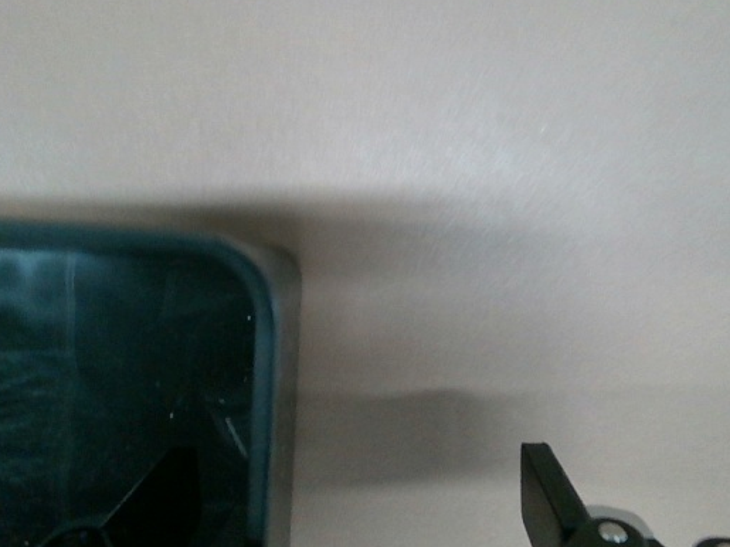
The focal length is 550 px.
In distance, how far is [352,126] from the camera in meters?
0.19

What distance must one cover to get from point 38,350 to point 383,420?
0.416ft

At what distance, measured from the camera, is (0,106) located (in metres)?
0.20

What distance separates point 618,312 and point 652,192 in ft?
0.15

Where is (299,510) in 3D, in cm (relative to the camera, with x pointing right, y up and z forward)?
(-2.4, -9.0, 21.2)

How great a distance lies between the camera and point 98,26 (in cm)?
19.2

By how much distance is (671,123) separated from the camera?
19.0cm

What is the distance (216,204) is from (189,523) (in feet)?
0.34

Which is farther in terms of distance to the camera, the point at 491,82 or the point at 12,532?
the point at 12,532

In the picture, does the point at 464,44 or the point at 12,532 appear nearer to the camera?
the point at 464,44

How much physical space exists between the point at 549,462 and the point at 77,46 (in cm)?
20.2

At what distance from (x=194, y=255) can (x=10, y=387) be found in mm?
83

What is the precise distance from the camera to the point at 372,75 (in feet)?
0.63

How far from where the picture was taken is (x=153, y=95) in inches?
7.67

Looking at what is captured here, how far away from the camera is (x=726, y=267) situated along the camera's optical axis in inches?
7.72

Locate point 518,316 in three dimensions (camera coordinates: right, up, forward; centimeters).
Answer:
(5.7, -1.6, 20.0)

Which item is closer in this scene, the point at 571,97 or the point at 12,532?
the point at 571,97

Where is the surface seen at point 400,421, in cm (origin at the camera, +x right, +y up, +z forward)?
(1.4, -5.5, 20.7)

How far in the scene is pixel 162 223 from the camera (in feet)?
0.66

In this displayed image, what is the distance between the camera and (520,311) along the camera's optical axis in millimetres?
200

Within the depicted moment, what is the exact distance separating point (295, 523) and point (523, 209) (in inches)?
5.77
